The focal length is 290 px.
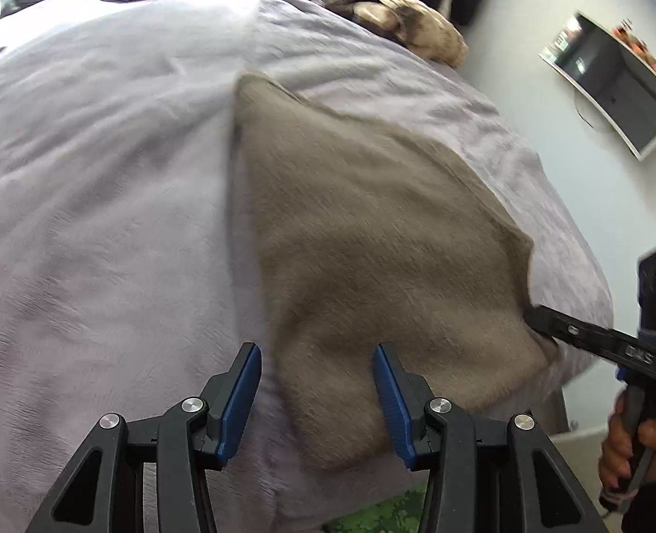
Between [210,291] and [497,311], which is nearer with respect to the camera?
[210,291]

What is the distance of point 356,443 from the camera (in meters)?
0.099

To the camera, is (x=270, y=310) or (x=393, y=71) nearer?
(x=270, y=310)

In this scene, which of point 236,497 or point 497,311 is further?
point 497,311

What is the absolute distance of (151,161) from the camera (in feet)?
0.572

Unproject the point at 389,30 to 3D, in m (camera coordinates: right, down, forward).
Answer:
(0.182, -0.667, 0.610)

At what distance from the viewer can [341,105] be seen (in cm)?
32.7

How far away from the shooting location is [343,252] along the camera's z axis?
139 millimetres

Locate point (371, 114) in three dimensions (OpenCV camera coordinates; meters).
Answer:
(0.058, -0.202, 0.346)

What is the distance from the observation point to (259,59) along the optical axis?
0.330 meters

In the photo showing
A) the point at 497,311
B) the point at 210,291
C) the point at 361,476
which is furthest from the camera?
the point at 497,311

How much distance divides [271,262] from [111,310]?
88mm

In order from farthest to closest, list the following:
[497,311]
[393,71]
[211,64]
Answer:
[393,71] → [211,64] → [497,311]

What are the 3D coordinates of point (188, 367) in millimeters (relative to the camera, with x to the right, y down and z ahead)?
(-62, 44, 113)

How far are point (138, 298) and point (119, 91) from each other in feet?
0.765

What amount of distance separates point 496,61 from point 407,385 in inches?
77.28

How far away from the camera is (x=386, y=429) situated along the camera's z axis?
104mm

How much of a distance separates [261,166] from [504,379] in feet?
0.630

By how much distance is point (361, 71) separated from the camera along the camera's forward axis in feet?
1.300

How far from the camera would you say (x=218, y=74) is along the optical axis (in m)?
0.273

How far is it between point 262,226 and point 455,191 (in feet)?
0.496

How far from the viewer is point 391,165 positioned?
0.200 metres

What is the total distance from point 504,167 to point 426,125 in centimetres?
17.2
